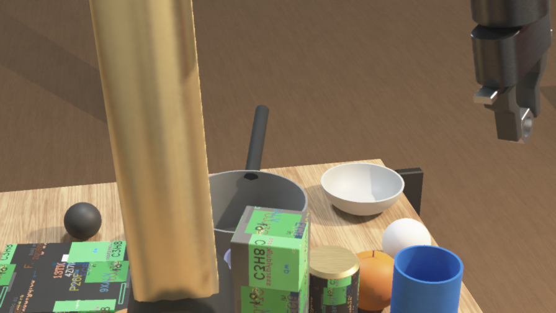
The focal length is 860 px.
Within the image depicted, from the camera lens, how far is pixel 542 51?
674 mm

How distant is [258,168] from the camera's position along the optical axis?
1243mm

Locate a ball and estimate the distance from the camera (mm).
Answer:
(82,220), 1211 mm

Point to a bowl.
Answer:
(362, 187)

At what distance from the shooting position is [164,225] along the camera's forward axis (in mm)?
685

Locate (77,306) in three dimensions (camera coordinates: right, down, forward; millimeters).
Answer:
(-251, 188, 1078)

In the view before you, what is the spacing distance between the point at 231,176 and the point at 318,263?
294 millimetres

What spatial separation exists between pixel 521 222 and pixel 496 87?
2283mm

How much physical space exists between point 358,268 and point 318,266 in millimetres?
47

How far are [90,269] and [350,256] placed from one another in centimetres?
37.4

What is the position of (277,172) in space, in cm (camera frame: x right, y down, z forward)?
(-0.2, 2.6, 142.8)

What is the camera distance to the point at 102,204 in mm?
1333

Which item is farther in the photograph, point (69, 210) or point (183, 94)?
point (69, 210)

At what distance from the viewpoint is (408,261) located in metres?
1.03

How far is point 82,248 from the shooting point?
1.20m

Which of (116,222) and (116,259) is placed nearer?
(116,259)

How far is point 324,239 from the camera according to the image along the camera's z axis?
49.03 inches

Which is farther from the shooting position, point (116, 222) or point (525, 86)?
point (116, 222)

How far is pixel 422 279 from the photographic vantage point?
104.5cm

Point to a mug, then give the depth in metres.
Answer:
[427, 270], 1.038 metres
